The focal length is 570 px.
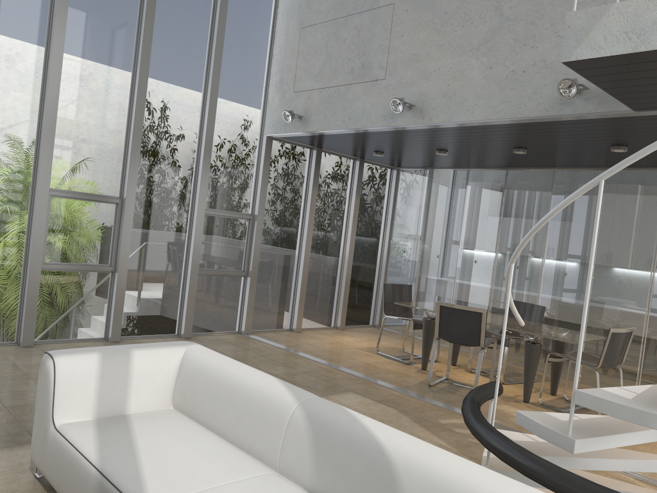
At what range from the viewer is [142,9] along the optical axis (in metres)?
6.33

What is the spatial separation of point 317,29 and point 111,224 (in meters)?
3.39

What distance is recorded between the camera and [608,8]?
325 cm

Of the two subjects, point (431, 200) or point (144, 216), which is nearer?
point (144, 216)

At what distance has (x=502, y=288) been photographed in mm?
7959

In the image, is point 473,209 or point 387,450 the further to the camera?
point 473,209

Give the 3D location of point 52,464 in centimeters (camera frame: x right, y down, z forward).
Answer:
(-138, 109, 285)

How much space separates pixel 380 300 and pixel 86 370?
682 cm

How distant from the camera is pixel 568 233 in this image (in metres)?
7.37

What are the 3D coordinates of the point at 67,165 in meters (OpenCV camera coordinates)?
(-2.75, -0.85, 5.98)

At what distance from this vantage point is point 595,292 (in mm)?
7055

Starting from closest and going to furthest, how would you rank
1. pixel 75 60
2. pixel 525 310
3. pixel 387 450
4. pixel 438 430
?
pixel 387 450
pixel 438 430
pixel 75 60
pixel 525 310

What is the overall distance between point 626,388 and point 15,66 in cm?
584

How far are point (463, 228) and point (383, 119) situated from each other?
302 centimetres

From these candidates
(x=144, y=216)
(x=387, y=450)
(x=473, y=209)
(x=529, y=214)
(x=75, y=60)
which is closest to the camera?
(x=387, y=450)

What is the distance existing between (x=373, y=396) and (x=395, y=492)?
10.9 feet

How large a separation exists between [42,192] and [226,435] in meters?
3.92

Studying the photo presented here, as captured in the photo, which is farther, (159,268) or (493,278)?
(493,278)

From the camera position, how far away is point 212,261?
732 centimetres

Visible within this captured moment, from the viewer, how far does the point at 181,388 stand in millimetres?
3345

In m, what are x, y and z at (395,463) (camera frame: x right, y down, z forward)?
(0.26, 0.85, 2.24)

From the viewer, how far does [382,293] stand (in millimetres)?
9535

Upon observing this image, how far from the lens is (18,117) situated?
562 centimetres
